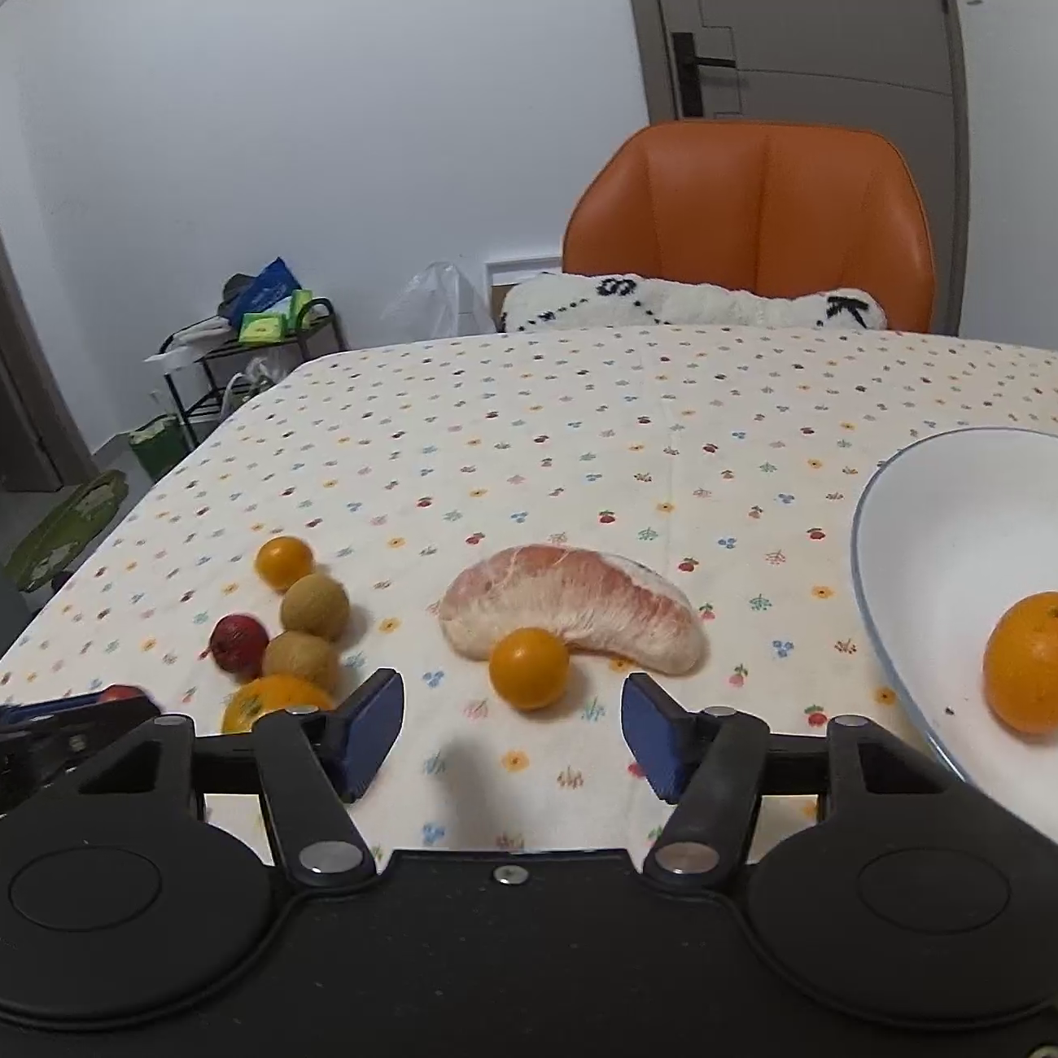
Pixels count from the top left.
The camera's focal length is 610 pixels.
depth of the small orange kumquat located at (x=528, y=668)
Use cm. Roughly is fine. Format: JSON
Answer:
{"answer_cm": 18}
